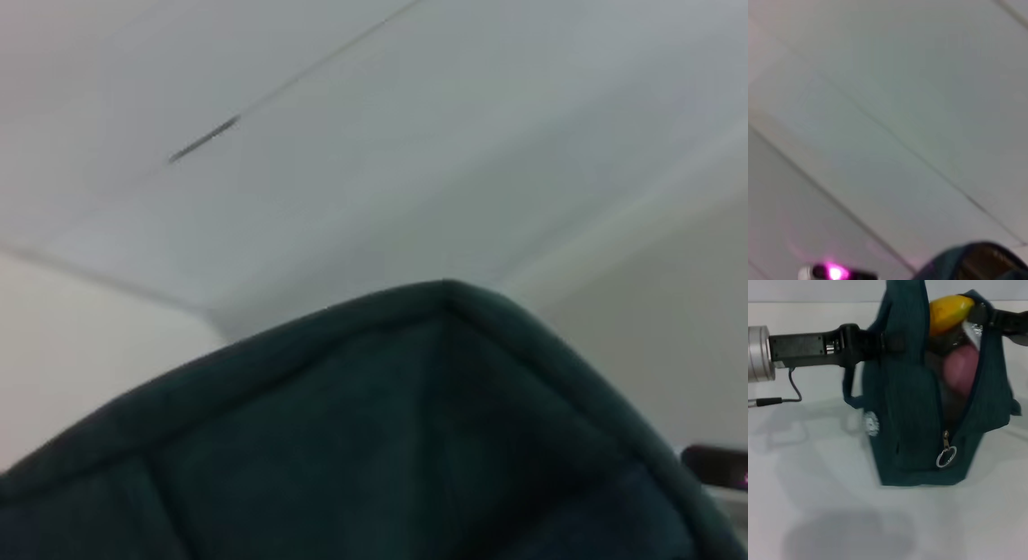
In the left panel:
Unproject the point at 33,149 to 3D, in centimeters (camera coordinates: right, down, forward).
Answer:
(-15.9, -6.1, 52.5)

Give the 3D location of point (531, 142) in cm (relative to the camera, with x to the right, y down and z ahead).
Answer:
(12.5, -11.0, 86.5)

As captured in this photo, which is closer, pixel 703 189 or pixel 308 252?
pixel 308 252

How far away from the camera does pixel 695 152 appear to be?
1.144 meters

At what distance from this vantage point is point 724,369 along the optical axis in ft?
4.754

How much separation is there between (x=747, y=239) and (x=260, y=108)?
1.040 metres

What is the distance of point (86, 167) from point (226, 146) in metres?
0.083

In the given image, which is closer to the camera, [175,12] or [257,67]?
[175,12]

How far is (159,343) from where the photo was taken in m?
0.745

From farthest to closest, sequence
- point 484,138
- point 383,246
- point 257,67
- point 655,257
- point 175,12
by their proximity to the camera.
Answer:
point 655,257 > point 383,246 > point 484,138 > point 257,67 > point 175,12

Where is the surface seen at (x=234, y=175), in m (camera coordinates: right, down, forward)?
(-0.082, -0.062, 0.653)

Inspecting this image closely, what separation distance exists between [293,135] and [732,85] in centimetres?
51.9

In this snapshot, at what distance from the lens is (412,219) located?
0.895m

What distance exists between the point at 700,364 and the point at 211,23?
1.109 metres

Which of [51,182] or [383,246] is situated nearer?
[51,182]

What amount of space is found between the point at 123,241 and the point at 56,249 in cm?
4.6

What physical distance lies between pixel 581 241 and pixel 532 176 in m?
0.334

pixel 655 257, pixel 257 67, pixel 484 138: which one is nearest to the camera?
pixel 257 67

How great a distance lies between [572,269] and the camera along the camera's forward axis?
4.542 feet

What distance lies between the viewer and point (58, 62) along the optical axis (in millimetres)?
470

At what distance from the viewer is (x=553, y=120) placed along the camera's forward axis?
84.0 centimetres

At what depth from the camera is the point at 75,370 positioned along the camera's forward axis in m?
0.608

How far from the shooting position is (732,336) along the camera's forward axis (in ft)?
4.762
